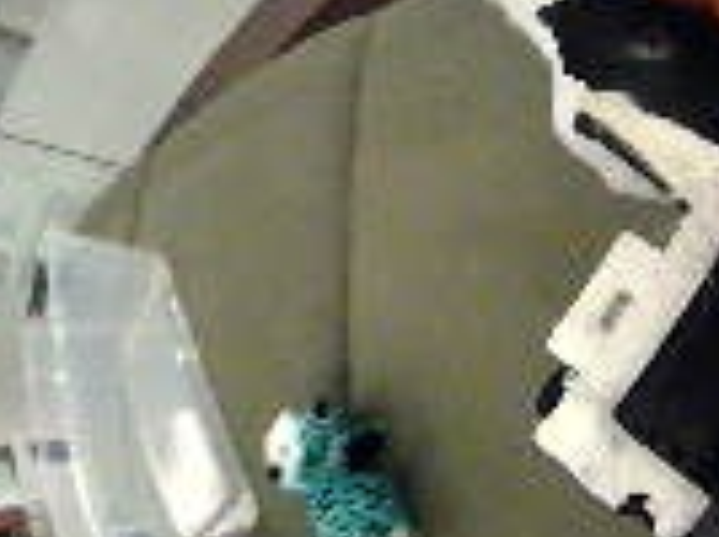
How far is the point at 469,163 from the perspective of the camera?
31.7cm

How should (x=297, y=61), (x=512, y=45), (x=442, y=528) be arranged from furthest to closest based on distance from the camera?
(x=297, y=61)
(x=512, y=45)
(x=442, y=528)

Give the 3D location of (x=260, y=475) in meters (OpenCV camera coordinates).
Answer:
(-0.121, 0.223, 0.417)

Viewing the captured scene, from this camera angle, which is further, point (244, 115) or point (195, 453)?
point (244, 115)

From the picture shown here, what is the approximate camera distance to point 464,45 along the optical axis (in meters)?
0.35

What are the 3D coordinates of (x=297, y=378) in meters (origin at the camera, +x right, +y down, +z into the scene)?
(-0.064, 0.107, 0.398)

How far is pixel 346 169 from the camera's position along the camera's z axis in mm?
408

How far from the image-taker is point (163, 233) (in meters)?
0.66

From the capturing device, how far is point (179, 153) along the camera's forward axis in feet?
2.25

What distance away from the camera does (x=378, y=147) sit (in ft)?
1.26

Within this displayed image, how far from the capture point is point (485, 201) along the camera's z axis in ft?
0.99

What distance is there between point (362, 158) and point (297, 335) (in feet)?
0.60

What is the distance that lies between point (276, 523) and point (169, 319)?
28.4cm

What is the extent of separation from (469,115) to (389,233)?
0.400 feet

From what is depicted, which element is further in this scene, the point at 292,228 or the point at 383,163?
the point at 292,228

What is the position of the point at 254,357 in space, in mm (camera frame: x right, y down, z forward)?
(-119, 94, 447)

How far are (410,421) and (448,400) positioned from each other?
0.04 m

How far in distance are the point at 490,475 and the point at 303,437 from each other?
0.479 feet

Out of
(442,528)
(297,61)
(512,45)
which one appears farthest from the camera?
(297,61)

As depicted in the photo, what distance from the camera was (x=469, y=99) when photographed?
0.33 meters

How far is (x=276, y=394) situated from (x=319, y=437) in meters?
0.13

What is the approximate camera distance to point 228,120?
58.9 centimetres

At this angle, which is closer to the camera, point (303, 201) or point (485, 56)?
point (485, 56)
